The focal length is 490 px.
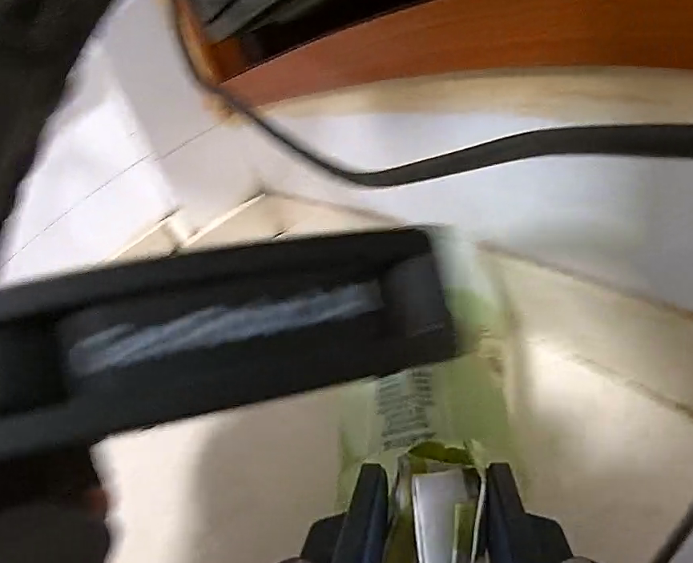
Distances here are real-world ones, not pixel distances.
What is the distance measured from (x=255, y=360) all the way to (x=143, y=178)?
540 millimetres

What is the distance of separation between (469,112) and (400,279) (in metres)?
0.109

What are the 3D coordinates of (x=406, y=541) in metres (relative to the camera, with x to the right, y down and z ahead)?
(0.012, 0.059, 0.100)

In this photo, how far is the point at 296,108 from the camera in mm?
287

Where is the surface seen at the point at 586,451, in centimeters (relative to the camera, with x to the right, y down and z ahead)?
(8.4, 5.9, 15.1)

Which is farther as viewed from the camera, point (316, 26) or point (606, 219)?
point (316, 26)

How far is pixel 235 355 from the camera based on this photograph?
0.071 m

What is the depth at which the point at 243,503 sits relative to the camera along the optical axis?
198 millimetres

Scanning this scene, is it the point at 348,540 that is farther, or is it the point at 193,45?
the point at 193,45

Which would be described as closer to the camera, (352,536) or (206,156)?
(352,536)

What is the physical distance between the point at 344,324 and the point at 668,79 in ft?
0.327

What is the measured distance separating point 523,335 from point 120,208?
49.3 cm

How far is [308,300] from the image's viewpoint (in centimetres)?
7.8

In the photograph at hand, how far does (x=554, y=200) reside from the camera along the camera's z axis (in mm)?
157

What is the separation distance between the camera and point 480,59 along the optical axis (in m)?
0.148

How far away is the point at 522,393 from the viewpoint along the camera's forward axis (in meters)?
0.187

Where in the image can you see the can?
(425, 408)

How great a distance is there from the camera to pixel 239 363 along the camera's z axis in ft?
0.232
